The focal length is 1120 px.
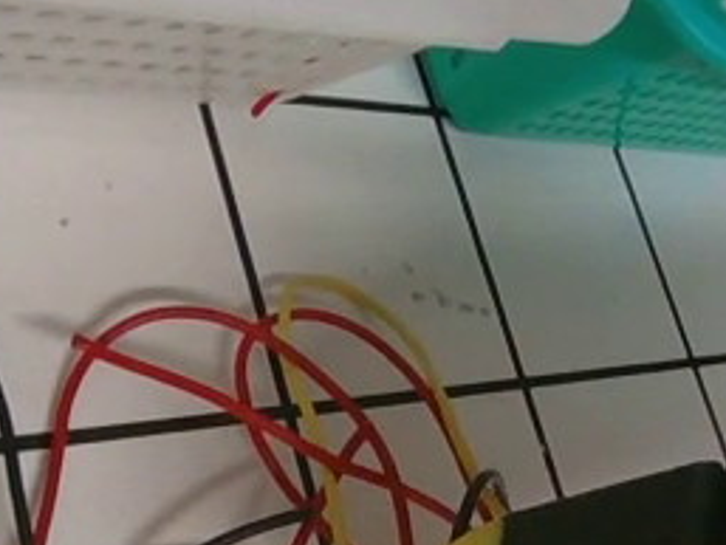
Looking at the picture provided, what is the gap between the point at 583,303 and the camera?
412 mm

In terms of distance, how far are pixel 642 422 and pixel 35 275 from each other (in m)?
0.23

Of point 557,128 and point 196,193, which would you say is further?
point 557,128

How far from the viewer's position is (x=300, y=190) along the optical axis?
0.34 meters

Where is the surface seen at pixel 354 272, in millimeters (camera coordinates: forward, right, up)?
(344, -3, 0)

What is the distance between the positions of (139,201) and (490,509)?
136 millimetres

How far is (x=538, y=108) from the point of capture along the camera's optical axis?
380 millimetres

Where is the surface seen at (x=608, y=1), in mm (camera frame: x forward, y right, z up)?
(283, 58, 64)

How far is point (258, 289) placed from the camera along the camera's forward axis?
12.49 inches

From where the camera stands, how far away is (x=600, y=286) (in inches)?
16.70

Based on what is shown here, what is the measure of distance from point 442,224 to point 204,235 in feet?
0.32

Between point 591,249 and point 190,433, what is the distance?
20.0 centimetres

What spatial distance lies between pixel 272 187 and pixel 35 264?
0.09 meters

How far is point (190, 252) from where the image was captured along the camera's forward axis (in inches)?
12.09

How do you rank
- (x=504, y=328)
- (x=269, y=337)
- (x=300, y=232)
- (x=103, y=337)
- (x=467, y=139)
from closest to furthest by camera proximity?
(x=103, y=337), (x=269, y=337), (x=300, y=232), (x=504, y=328), (x=467, y=139)

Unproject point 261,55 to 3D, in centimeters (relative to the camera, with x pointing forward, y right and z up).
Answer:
(28.1, -2.6, 5.3)

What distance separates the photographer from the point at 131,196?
0.30 m

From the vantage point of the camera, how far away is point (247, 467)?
290 millimetres

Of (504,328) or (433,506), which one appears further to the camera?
(504,328)

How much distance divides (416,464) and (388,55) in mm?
117

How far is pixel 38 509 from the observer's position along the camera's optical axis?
0.812 feet

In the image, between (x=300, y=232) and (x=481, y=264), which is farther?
(x=481, y=264)

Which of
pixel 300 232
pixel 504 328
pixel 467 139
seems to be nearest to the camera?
pixel 300 232
